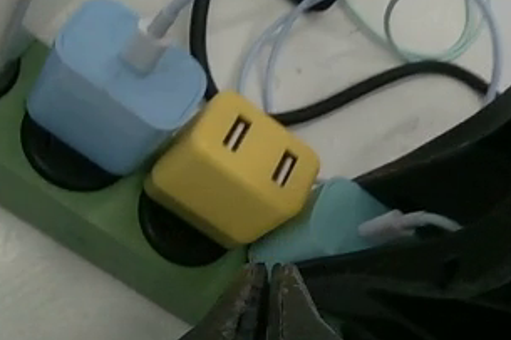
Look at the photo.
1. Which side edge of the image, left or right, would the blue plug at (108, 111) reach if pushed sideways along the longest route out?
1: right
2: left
1
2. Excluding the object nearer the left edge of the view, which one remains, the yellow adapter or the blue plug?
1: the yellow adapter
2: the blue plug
1
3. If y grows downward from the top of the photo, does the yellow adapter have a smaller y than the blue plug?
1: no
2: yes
1
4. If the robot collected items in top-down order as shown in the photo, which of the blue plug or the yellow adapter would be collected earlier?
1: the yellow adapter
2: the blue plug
2
